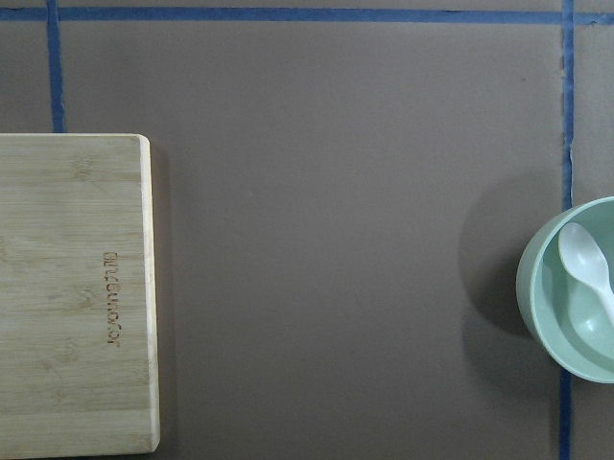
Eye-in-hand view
Estimate the distance from the camera to point (401, 313). Report lengths in centimetres.
Approximately 36.4 cm.

Depth reading at point (180, 364) in centimetres?
I'd estimate 35.0 cm.

depth of point (186, 135)
Report lengths in centimetres.
It's roughly 34.1 cm from the lens.

how far away is point (588, 167) from the camera in this shot
Report lengths in centimetres.
Its depth is about 37.1 cm.

Please report the distance between the lens and point (459, 383). Report lengths in centimetres.
37.1 cm.

Checking: how far is point (4, 36) from my camera right now in centimetres?
Around 32.6 cm.

Tell me the distance between point (180, 364) and point (4, 36). Report lengths in centimetres.
27.8 cm or so.

Point (186, 135) to point (459, 383), how far in centimetres?
approx 29.8 cm

